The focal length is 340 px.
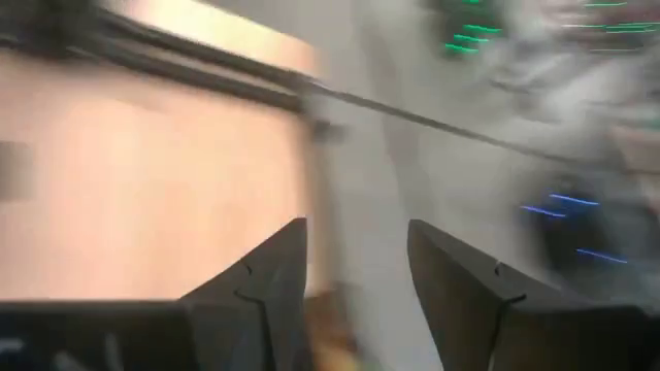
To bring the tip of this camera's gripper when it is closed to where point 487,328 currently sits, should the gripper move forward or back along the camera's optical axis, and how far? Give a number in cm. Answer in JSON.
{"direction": "back", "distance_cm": 4.4}

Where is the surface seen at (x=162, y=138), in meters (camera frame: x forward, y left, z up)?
(0.457, 0.227, 0.064)

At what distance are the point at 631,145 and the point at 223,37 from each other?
286.3 centimetres

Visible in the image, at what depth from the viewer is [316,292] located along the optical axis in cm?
46.3

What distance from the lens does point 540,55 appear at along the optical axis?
305.1 centimetres

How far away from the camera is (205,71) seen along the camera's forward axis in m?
0.531

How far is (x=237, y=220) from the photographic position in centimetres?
46.1

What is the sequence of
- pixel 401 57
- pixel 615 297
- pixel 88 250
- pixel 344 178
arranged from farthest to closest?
pixel 401 57, pixel 615 297, pixel 344 178, pixel 88 250

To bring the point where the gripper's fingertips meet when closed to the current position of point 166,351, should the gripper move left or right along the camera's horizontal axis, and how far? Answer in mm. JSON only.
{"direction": "left", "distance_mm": 28}

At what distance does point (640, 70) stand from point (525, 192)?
145.2 centimetres

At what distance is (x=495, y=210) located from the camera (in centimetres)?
244.1

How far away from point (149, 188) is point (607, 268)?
2742mm

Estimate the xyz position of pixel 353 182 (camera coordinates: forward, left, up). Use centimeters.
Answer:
(185.6, -13.5, 1.3)

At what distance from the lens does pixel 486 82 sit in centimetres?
336.2

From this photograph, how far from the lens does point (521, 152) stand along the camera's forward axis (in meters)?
3.117

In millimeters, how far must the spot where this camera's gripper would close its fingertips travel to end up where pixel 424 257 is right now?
23

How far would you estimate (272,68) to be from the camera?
23.89 inches

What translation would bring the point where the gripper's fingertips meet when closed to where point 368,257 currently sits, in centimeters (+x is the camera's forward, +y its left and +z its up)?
(157.0, -18.9, -34.0)

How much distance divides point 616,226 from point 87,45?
108.98 inches

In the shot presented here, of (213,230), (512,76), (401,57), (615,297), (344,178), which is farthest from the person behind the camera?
(512,76)

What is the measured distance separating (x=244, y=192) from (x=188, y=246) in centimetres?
11.2

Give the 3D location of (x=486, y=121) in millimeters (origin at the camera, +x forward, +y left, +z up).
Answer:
(3021, -1423, 580)

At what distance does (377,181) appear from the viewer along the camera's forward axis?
1.961m

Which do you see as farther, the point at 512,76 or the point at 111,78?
the point at 512,76

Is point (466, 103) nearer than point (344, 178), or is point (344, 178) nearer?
point (344, 178)

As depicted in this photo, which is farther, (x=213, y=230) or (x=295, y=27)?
(x=295, y=27)

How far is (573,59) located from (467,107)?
1113 millimetres
